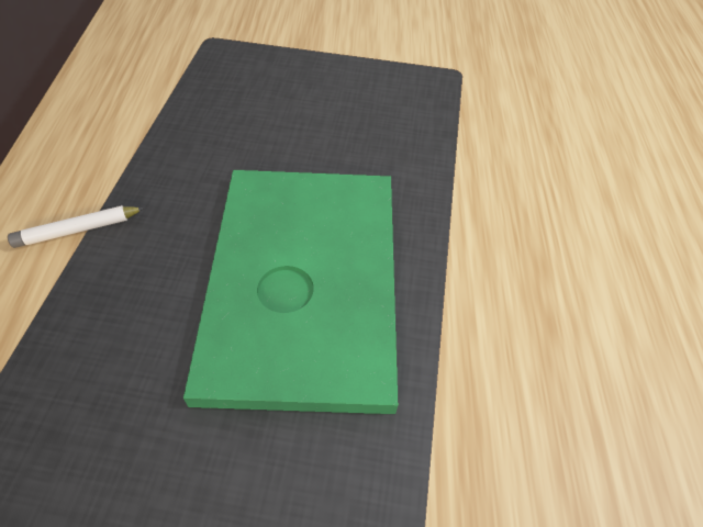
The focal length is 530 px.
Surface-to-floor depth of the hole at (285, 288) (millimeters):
5 millimeters
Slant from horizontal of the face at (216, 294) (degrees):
0 deg
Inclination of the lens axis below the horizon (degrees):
54 deg
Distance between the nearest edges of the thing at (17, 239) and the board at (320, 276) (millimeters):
65 millimeters
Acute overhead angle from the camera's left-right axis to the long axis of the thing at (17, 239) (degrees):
21 deg
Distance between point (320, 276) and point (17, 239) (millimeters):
224 millimeters
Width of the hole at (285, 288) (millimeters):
39 millimeters
